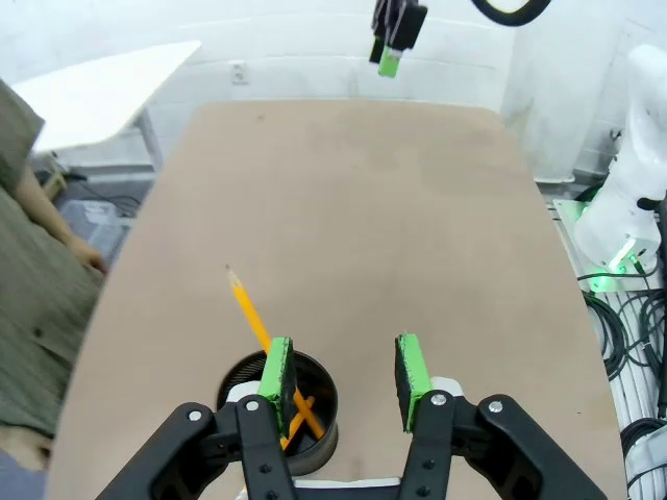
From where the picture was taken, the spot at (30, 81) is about 1.00 metres away.
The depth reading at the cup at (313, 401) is 0.28 metres.
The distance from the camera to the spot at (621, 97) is 1.35 metres.
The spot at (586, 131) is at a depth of 1.49 metres.
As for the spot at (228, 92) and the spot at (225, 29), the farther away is the spot at (228, 92).
